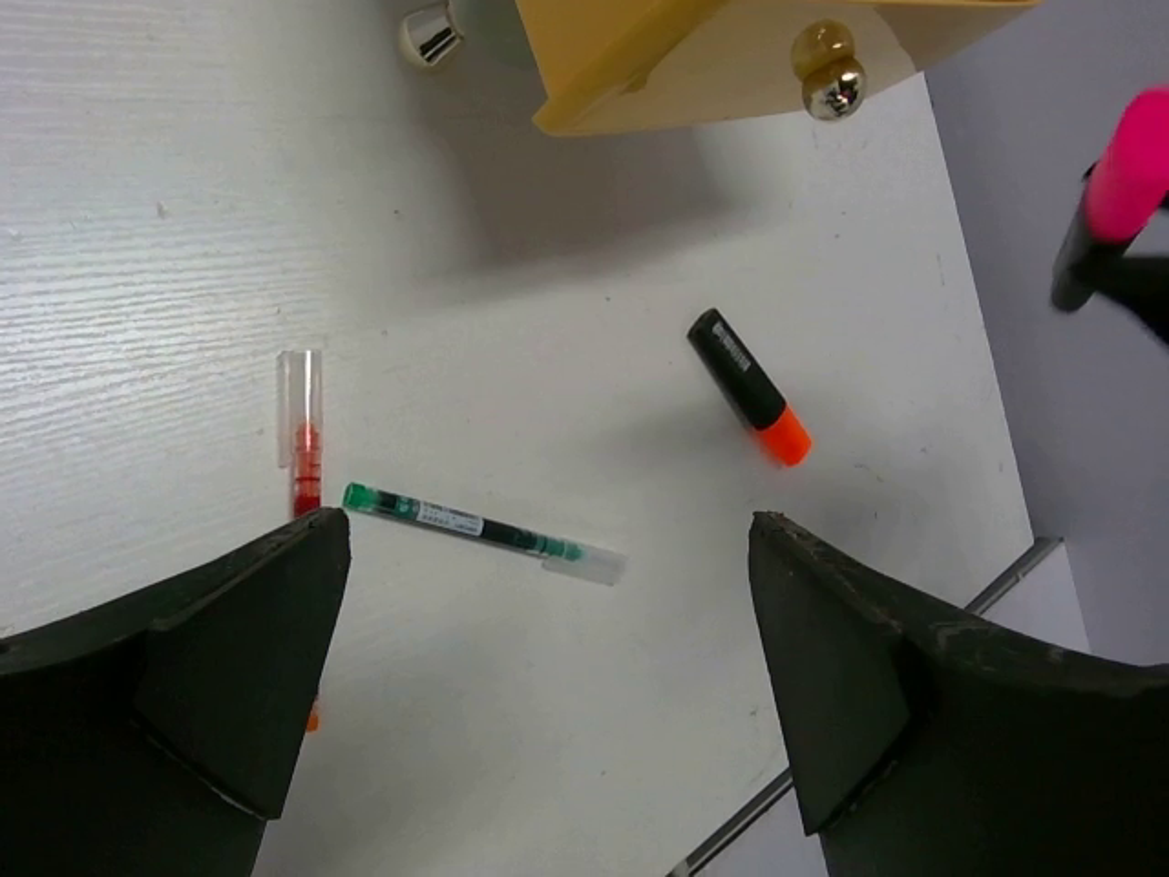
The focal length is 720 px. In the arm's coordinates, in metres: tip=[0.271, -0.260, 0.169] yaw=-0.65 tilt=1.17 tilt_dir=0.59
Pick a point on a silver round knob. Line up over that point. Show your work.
Silver round knob: at (833, 90)
Spot straight below the gripper: (308, 543)
Gap right in the picture: about 0.131 m
Gap up in the picture: about 0.163 m
Picture right, in the arm's axes = (cos(yaw), sin(yaw)) = (cos(-0.65), sin(-0.65)) = (0.796, -0.605)
Picture up, in the arm's axes = (-sin(yaw), cos(yaw)) = (0.605, 0.796)
Move = gap right * picture right + gap up * picture up = 0.131 * (0.796, -0.605) + 0.163 * (0.605, 0.796) = (0.203, 0.050) m
Goal = tip + move = (0.271, -0.260) + (0.203, 0.050) = (0.474, -0.210) m
Length of the move = sqrt(0.203^2 + 0.050^2) = 0.209 m
Lined up to begin with (within 0.02 m)? 0.209 >= 0.02, so no
